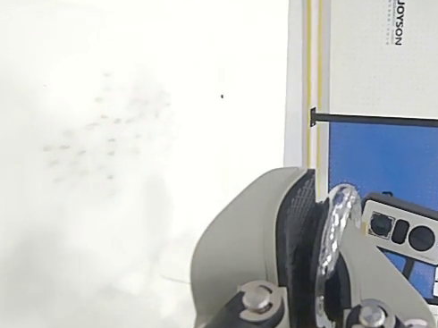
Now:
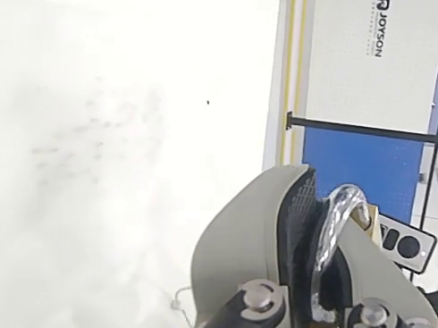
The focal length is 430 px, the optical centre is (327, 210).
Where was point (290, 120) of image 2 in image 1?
[313, 116]
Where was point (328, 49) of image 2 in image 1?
[347, 42]
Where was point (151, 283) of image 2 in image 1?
[176, 280]
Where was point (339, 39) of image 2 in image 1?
[357, 31]
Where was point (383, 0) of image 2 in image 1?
out of view
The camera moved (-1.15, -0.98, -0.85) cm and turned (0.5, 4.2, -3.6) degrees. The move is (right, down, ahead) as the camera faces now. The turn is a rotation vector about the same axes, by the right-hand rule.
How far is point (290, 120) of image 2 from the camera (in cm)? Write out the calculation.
Same point in image 1: (313, 116)
Lens distortion: small
Corrected for the turn = (313, 116) rotated by (-0.5, -4.2, 3.6) degrees = (287, 118)
Shift in x = 287 − 290 = -3 px, too small to triangulate
Depth by eye ≈ 317.4 cm
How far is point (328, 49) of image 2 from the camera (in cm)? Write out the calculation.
Same point in image 1: (347, 42)
Lens distortion: small
Corrected for the turn = (347, 42) rotated by (-0.5, -4.2, 3.6) degrees = (326, 47)
Shift in x = 326 − 328 = -2 px, too small to triangulate
Depth by eye ≈ 298.8 cm
